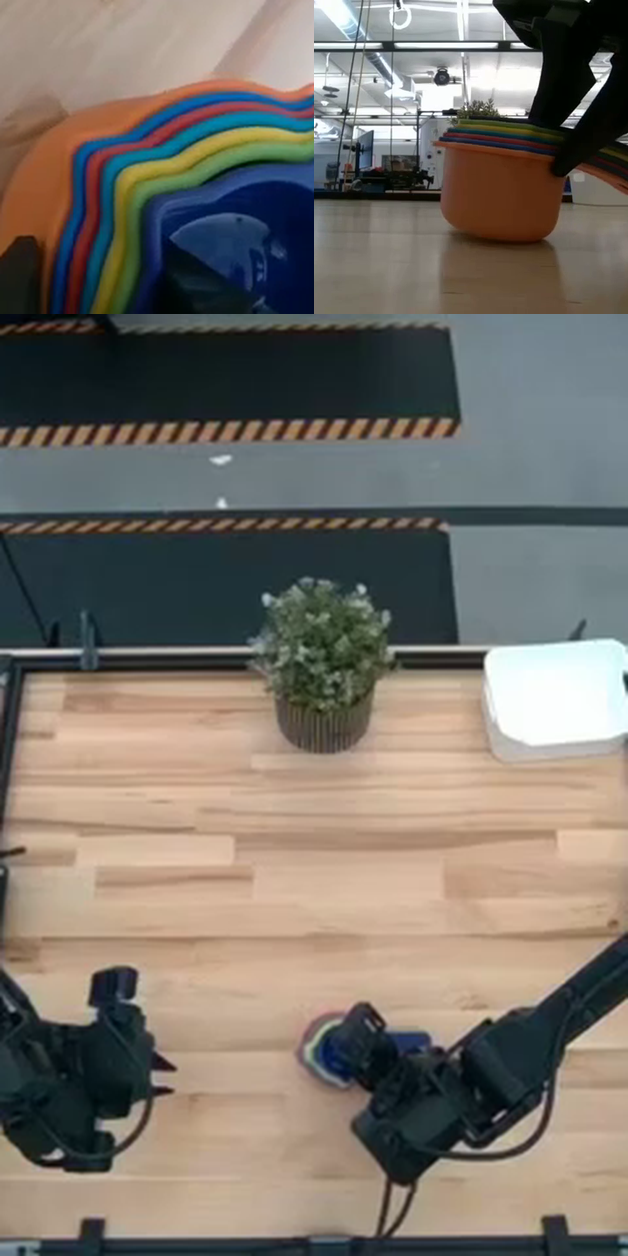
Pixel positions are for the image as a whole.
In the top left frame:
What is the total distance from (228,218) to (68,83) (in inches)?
2.85

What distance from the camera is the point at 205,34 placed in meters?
0.199

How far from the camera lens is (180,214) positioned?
0.327 feet

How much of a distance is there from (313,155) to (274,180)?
0.011m

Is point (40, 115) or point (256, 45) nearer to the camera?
point (40, 115)

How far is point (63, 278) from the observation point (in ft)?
0.304

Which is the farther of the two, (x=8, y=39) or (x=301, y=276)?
(x=8, y=39)

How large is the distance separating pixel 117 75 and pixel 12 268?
0.100m

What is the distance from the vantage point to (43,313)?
0.092 metres

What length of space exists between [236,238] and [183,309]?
3.6 centimetres

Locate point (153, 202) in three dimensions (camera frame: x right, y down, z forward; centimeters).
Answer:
(-0.1, 0.8, 9.5)

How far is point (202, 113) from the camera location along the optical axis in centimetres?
10.9

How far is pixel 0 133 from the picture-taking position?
0.146 metres

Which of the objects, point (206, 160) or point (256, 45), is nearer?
point (206, 160)

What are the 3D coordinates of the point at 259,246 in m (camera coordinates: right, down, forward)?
(0.020, 0.018, 0.116)

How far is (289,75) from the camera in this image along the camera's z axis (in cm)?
23.5

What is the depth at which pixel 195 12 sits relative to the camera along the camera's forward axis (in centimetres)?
19.5
